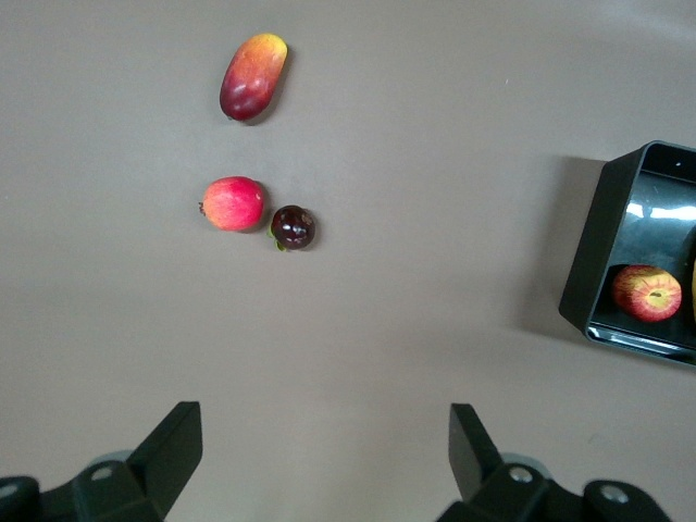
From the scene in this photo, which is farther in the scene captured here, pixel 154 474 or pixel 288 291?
pixel 288 291

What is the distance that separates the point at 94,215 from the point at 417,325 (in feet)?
1.673

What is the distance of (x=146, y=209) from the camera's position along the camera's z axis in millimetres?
623

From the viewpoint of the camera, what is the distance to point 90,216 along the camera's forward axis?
0.630 m

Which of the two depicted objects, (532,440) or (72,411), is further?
(72,411)

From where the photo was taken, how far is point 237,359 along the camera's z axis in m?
0.642

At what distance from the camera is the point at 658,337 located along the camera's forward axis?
59.3cm

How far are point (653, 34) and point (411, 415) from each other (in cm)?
61.7

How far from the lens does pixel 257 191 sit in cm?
56.4

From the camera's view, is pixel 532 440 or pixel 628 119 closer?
pixel 628 119

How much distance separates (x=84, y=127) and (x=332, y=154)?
0.370 metres

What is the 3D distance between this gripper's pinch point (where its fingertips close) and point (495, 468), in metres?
0.072

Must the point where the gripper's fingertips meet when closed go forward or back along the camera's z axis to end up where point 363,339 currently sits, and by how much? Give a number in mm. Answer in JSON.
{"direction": "forward", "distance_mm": 460}

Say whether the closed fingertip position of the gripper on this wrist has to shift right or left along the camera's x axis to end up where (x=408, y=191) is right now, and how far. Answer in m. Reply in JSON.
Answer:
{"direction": "right", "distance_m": 0.090}

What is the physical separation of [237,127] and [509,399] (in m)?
0.559

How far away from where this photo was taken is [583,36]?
0.555m

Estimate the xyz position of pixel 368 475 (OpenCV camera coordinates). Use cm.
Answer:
(2.6, 32.5, 64.9)

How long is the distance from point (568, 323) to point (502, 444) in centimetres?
20.4

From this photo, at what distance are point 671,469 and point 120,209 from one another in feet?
2.955

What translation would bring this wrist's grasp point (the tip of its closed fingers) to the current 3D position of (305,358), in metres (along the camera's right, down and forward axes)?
(-0.059, 0.077, 0.470)

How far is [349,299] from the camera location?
61.8 centimetres

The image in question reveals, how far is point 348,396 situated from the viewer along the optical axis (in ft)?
2.087

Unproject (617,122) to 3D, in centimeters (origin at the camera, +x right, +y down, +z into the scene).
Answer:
(36.0, -19.4, 56.5)

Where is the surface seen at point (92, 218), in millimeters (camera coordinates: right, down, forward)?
(-389, -72, 630)

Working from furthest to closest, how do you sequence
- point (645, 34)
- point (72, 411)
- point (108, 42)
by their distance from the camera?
point (72, 411) > point (108, 42) > point (645, 34)

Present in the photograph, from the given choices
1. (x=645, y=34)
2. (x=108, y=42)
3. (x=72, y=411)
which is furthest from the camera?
(x=72, y=411)

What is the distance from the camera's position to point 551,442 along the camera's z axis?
2.039 ft
